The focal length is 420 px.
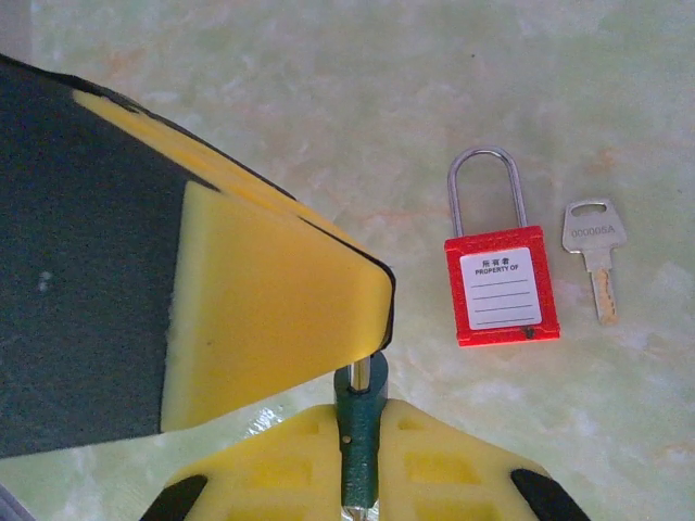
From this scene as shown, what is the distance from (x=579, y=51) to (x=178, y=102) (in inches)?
8.71

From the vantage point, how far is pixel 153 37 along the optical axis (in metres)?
0.274

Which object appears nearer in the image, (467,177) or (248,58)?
(467,177)

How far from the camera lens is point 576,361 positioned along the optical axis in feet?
0.570

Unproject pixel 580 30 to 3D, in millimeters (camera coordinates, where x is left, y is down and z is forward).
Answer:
(-104, -104, 189)

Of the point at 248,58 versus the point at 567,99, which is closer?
the point at 567,99

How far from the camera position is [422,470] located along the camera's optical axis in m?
0.067

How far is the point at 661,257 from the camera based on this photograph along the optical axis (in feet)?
0.553

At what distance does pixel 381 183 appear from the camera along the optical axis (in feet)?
0.692

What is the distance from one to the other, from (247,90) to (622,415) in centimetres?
24.5

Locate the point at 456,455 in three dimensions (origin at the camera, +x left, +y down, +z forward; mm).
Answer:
(-17, 31, 67)

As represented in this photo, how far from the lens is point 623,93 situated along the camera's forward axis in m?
0.180

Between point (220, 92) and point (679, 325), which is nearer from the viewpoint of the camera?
point (679, 325)

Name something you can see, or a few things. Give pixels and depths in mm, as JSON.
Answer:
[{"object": "plain silver key", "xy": [595, 241], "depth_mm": 175}, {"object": "red padlock", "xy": [502, 284], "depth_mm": 168}]

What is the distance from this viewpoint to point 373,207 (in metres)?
0.211

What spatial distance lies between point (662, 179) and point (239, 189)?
7.18 inches

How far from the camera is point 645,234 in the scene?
0.562 ft

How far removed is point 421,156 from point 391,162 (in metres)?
0.015
